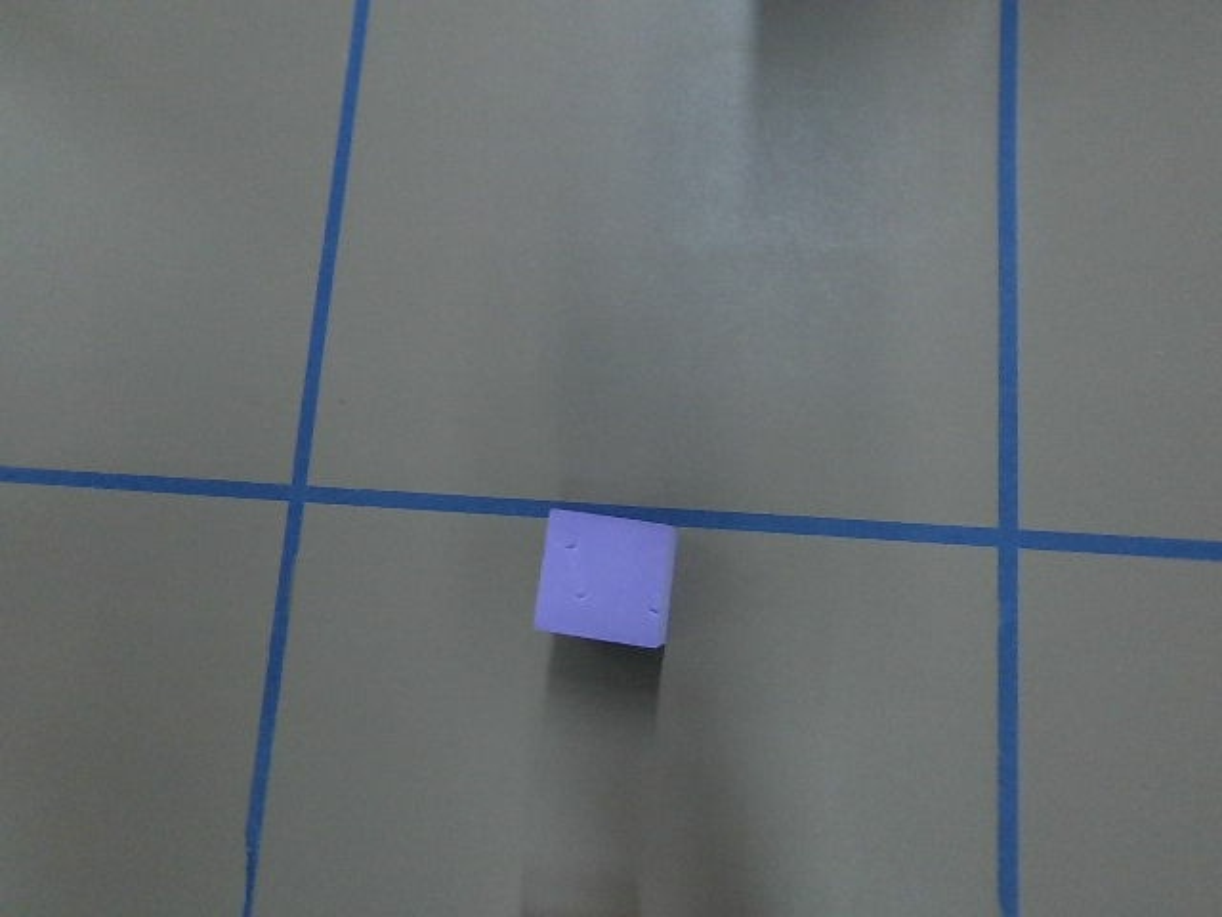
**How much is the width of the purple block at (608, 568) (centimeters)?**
Somewhere near 6 centimeters.

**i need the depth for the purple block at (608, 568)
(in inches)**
That's 17 inches.

